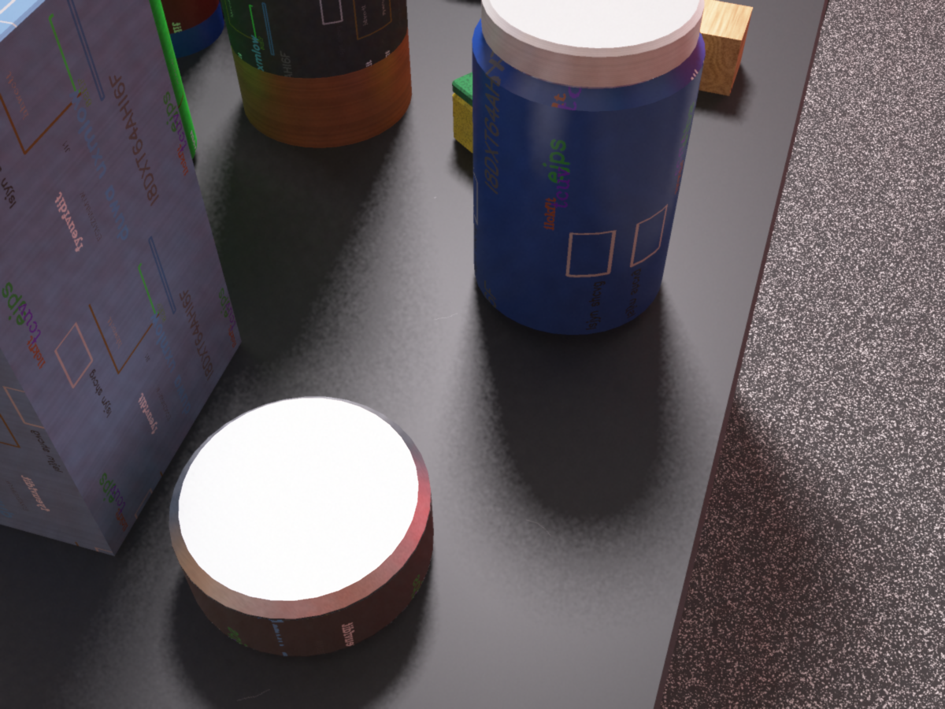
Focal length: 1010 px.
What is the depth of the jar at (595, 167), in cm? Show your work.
True size ≈ 7.7 cm
Edges: (473, 167), (683, 167)
Size in the image = 683 - 473 = 210 px
Depth = focal length × true size / size in the image = 1010 × 7.7 / 210 = 37.0 cm
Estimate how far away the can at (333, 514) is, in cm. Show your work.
True size ≈ 8.2 cm
Edges: (184, 575), (428, 477)
Size in the image = √((428 - 184)² + (575 - 477)²) = 263 px
Depth = focal length × true size / size in the image = 1010 × 8.2 / 263 = 31.5 cm
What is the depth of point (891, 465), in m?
1.378
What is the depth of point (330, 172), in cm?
48.7
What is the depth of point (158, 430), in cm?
36.2
